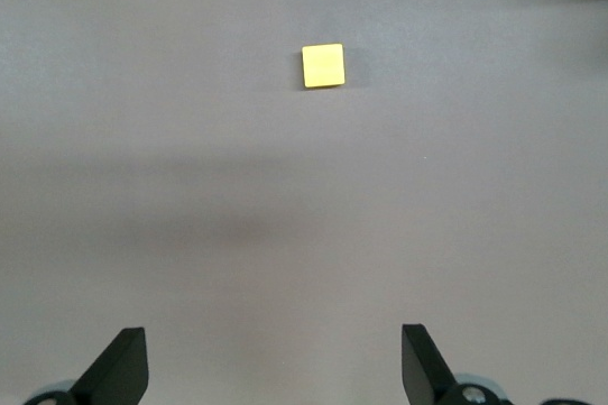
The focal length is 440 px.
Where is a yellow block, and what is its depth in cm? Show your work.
Location: (324, 70)
Edges: (322, 45), (325, 86)
Apparent size = √((325 - 322)² + (86 - 45)²) = 41 px
True size ≈ 4.9 cm
Depth = focal length · true size / apparent size = 440 · 4.9 / 41 = 52.6 cm
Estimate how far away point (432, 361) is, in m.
0.122
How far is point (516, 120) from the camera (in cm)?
58.9
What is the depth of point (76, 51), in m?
0.588
